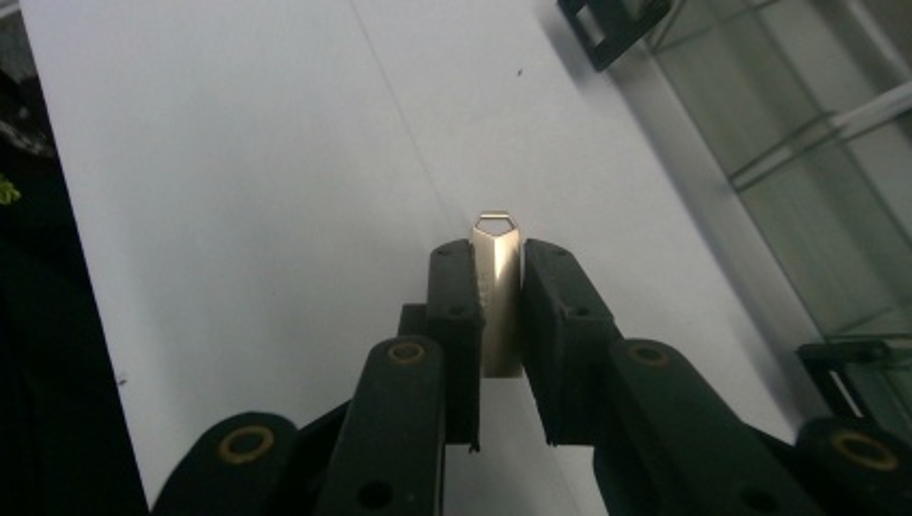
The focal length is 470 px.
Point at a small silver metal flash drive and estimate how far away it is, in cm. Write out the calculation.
Position in the image: (495, 244)
Endpoints: (495, 211), (498, 377)
Size in the image = √((498 − 495)² + (377 − 211)²) = 166 px
Actual size ≈ 3.3 cm
Distance from the camera = focal length × actual size ÷ size in the image = 470 × 3.3 ÷ 166 = 9.3 cm
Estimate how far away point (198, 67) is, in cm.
15.4
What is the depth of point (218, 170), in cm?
14.7
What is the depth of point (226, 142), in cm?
14.8
